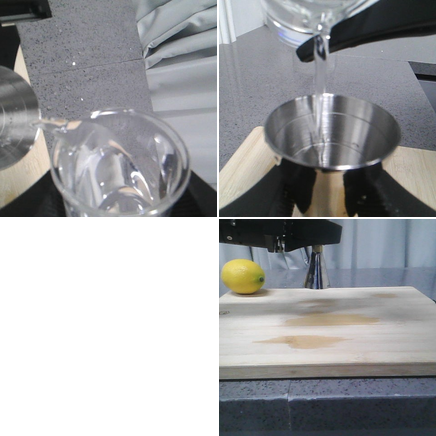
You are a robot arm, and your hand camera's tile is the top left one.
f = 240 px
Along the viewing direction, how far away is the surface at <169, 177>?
roughly 0.101 meters

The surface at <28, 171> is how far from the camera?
roughly 0.287 meters

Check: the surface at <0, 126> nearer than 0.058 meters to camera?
no

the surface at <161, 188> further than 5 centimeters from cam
yes

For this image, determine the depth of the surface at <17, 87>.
roughly 0.121 meters

